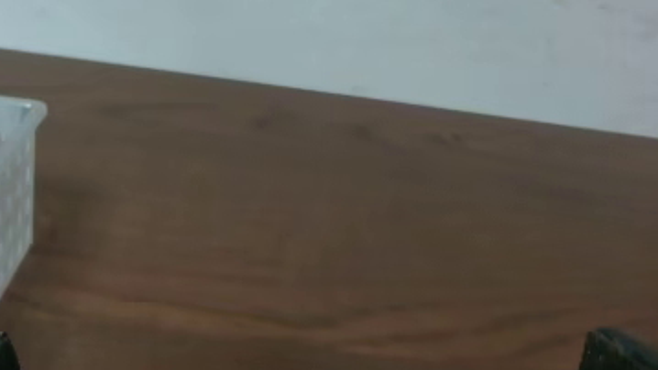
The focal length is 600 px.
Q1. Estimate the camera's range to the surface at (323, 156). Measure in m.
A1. 0.511 metres.

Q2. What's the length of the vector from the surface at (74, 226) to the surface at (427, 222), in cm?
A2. 25.1 centimetres.

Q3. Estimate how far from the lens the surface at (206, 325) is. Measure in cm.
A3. 32.7 centimetres.

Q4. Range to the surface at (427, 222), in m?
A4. 0.455 metres.

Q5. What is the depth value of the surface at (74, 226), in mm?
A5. 373 millimetres.

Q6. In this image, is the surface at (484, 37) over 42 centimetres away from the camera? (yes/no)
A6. Yes.

